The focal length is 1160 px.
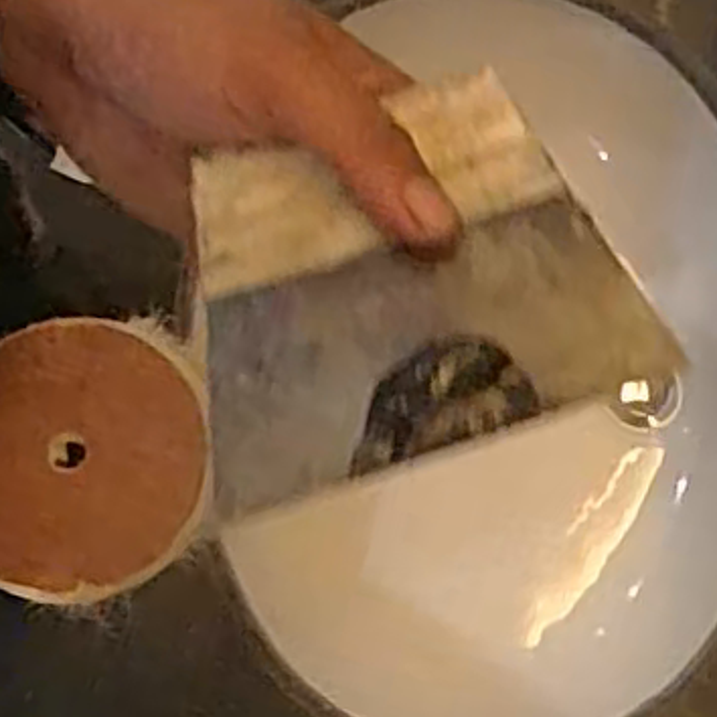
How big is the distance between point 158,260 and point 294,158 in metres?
0.364

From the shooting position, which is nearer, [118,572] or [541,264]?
[541,264]

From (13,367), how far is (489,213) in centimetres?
35.7

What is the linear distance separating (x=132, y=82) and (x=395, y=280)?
0.292 ft

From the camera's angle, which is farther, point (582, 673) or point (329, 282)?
point (582, 673)

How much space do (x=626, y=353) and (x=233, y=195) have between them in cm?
10.8

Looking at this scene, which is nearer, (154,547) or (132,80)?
(132,80)

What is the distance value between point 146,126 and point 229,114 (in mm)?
28

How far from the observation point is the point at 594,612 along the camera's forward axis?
0.839 metres

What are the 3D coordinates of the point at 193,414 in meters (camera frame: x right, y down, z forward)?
(-0.080, 0.027, 0.578)

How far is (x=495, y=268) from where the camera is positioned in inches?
11.08

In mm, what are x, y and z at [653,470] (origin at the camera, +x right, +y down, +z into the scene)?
(206, 79, 802)

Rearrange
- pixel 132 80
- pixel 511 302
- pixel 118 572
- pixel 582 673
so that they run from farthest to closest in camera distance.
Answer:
1. pixel 582 673
2. pixel 118 572
3. pixel 132 80
4. pixel 511 302

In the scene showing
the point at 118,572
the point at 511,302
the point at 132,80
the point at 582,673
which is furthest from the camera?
the point at 582,673

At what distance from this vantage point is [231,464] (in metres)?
0.272

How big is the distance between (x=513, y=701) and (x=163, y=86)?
61.7 centimetres

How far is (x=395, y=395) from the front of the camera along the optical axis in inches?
10.49

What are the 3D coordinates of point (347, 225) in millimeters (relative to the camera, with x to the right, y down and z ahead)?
(-3, -33, 293)

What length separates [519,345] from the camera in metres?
0.271

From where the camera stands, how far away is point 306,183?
0.977ft

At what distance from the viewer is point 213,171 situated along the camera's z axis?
303 millimetres

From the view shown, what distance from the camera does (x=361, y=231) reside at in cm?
29.2

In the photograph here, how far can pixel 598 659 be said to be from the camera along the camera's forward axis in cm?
82.3
